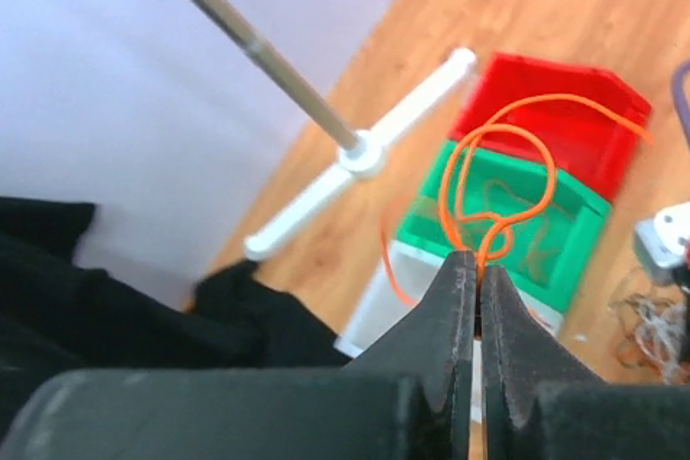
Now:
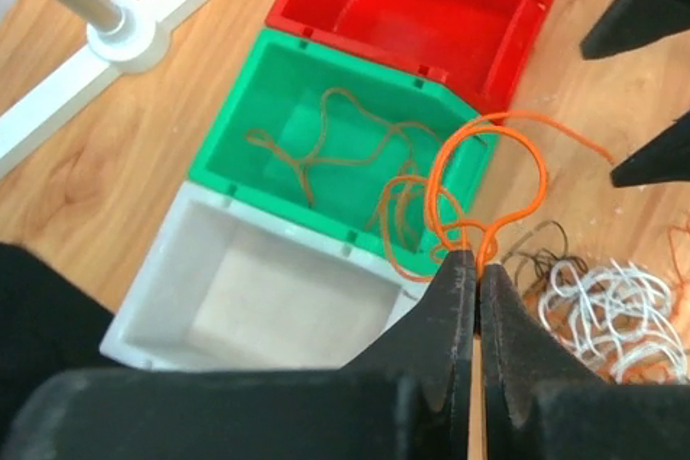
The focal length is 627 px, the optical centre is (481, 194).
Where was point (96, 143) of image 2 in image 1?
[338, 226]
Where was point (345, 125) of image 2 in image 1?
[501, 207]
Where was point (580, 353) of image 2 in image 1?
[675, 374]
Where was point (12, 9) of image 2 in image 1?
[295, 143]
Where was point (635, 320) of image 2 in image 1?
out of view
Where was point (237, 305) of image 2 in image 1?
hidden
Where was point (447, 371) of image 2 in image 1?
on the gripper
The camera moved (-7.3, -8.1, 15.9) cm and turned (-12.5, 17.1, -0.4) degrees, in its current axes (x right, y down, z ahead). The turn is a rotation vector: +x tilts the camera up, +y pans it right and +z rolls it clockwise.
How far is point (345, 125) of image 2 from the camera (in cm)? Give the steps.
Match in image 1: (501, 207)
Lens distortion: small
Corrected for the turn = (501, 207) rotated by (12.5, -17.1, 0.4) degrees = (308, 65)
Shift in y = 65 - 125 = -60 px
Pixels from centre = 65 - 194 = -129 px
Depth = (focal length * move down - pixels from centre * move ahead) / shift = (627 * (-8.1) - (-129) * 15.9) / (-60) = (-5078.7 - (-2051.1)) / (-60) = -3027.6 / (-60) = 50.5 cm
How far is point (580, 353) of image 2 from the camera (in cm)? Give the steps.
Match in image 1: (675, 374)
Lens distortion: small
Corrected for the turn = (675, 374) rotated by (12.5, -17.1, 0.4) degrees = (477, 228)
Shift in y = 228 - 353 = -125 px
Pixels from centre = 228 - 194 = 34 px
Depth = (focal length * move down - pixels from centre * move ahead) / shift = (627 * (-8.1) - 34 * 15.9) / (-125) = (-5078.7 - 540.6) / (-125) = -5619.3 / (-125) = 45.0 cm
